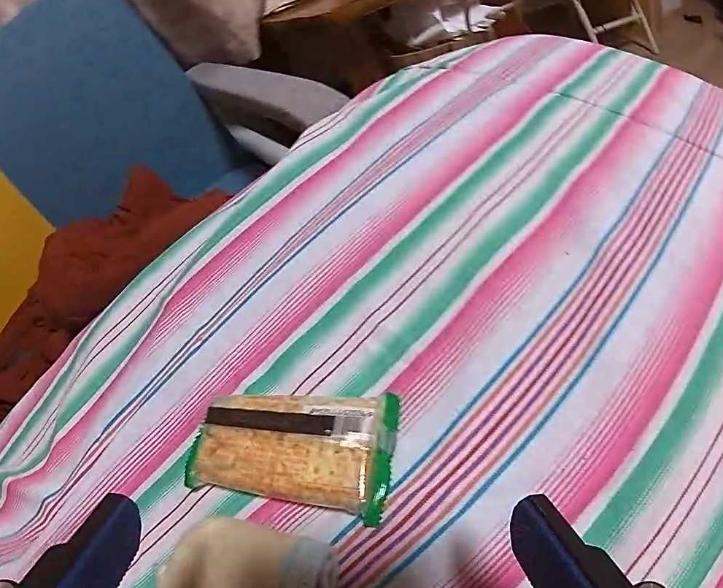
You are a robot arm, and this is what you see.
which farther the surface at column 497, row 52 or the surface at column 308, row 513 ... The surface at column 497, row 52.
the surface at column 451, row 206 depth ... 27.8cm.
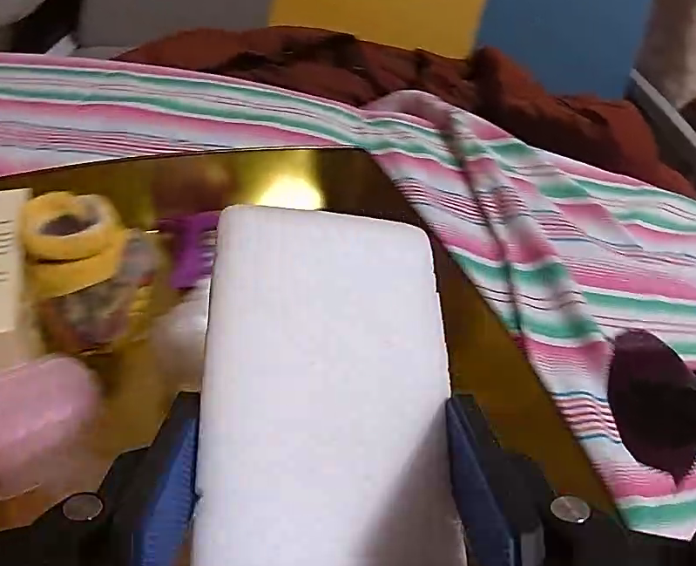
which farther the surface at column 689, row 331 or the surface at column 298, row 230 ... The surface at column 689, row 331.
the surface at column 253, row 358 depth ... 11.2cm.
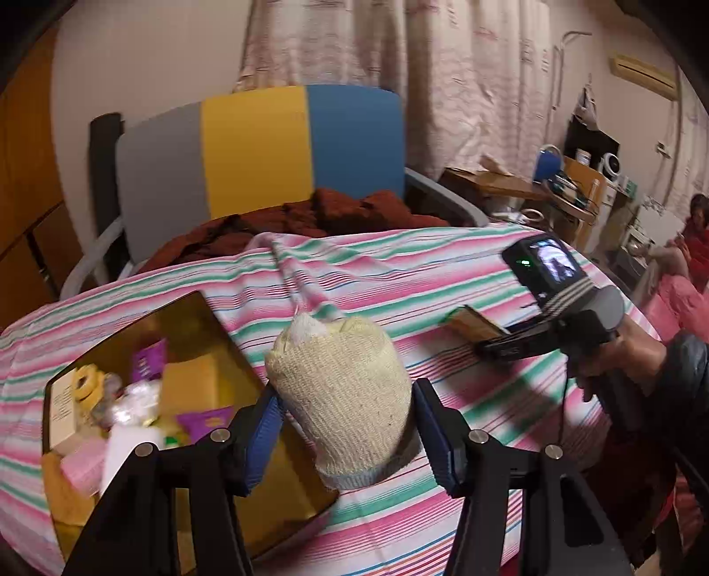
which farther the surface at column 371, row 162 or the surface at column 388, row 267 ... The surface at column 371, row 162.
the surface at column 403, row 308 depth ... 36.3cm.
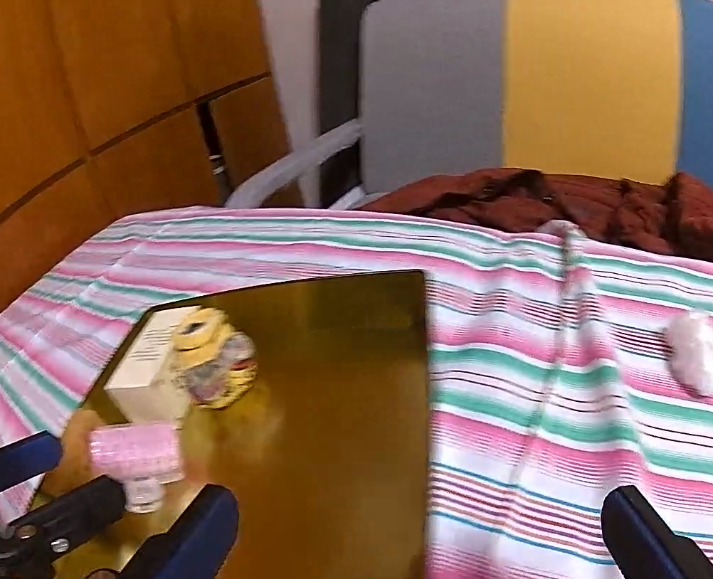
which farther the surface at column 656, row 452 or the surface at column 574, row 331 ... The surface at column 574, row 331.
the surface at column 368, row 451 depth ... 27.0cm.
